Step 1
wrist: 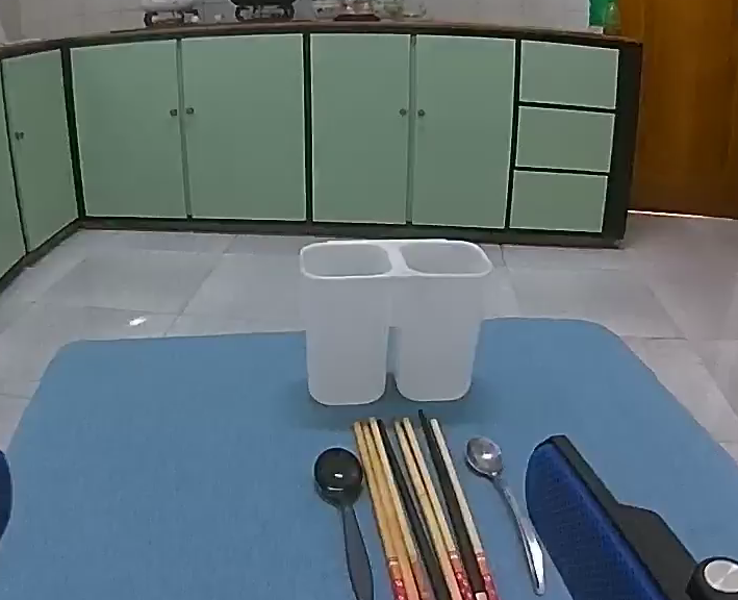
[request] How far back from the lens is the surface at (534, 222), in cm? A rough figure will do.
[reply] 228
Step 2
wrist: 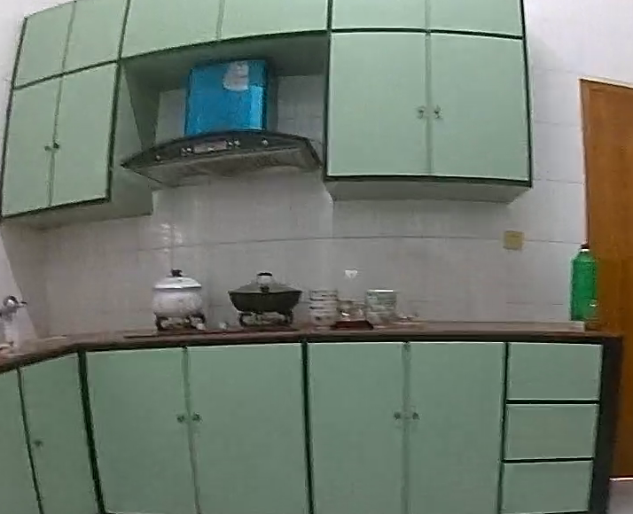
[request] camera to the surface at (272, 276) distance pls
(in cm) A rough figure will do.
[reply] 249
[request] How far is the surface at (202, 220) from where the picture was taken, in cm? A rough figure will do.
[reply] 256
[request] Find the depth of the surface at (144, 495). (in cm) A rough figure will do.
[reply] 200
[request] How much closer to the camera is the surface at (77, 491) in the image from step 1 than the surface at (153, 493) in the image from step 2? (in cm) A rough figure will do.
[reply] 158
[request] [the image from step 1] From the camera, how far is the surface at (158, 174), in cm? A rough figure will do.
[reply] 228
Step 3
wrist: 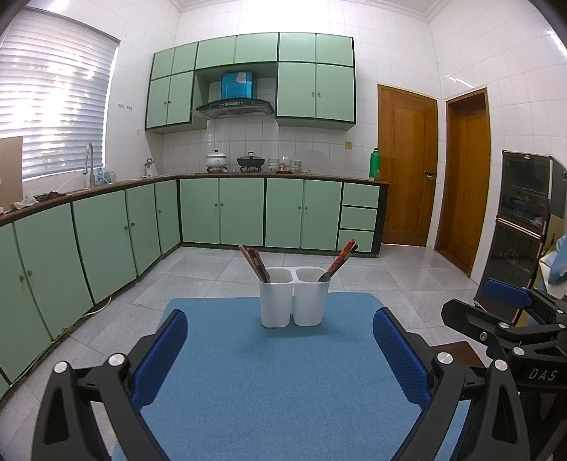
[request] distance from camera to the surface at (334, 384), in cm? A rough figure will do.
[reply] 33
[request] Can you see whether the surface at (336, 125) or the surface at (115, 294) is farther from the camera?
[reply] surface at (336, 125)
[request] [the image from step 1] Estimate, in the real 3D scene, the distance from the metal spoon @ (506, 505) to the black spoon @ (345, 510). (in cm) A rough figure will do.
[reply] 11
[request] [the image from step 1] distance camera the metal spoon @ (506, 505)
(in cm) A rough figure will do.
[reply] 43
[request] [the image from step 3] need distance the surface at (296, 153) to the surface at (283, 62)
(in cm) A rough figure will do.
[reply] 106
